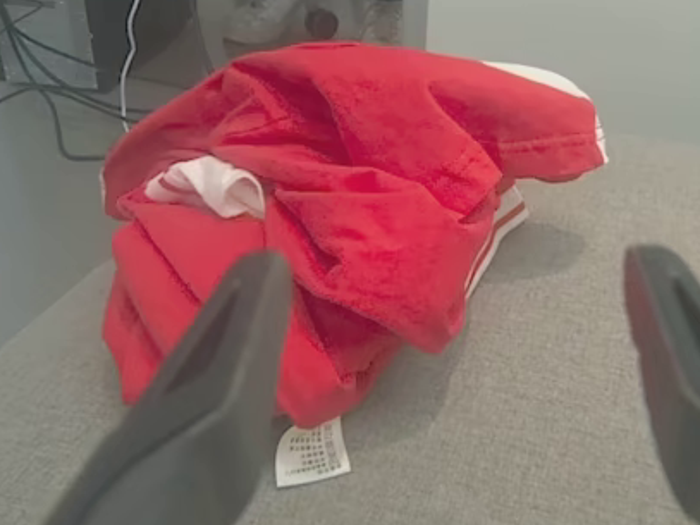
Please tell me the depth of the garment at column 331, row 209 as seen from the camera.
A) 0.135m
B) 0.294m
B

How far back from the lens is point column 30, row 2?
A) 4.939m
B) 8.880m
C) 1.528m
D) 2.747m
C

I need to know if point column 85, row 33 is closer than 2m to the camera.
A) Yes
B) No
A

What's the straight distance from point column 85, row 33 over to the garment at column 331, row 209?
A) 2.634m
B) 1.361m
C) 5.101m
B

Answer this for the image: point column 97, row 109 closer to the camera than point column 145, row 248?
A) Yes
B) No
B

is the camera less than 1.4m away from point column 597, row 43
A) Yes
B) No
A

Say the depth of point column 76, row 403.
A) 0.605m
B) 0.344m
B

